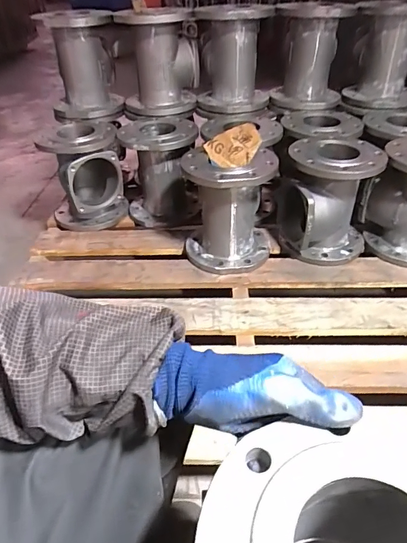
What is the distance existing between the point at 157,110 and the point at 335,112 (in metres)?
0.487

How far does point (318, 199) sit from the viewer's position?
896mm

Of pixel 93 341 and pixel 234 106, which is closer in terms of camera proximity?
pixel 93 341

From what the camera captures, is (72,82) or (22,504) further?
(72,82)

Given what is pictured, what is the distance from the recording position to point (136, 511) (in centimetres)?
35.2

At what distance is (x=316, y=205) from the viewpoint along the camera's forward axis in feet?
2.965

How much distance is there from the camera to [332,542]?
1.170 ft

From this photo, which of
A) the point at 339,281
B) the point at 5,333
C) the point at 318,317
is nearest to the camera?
the point at 5,333

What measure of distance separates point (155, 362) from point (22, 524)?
15.6cm

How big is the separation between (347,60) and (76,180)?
0.882 m

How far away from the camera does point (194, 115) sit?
1.157 meters

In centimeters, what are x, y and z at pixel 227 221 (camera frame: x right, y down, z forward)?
(5.7, -11.6, 93.1)

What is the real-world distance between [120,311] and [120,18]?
972 millimetres

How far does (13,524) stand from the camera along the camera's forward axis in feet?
0.951

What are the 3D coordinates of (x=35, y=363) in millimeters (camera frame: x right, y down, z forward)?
(-116, 63, 274)

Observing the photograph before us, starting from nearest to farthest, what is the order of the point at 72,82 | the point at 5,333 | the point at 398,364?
the point at 5,333 → the point at 398,364 → the point at 72,82

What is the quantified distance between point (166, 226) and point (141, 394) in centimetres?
87.7

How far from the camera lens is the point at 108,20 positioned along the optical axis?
1011 mm

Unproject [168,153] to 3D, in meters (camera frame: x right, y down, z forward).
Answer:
(-0.090, -0.300, 1.018)

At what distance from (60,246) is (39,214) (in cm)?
45.2

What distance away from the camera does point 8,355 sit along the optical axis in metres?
0.275

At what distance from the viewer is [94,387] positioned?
293mm

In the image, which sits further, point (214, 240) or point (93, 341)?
point (214, 240)
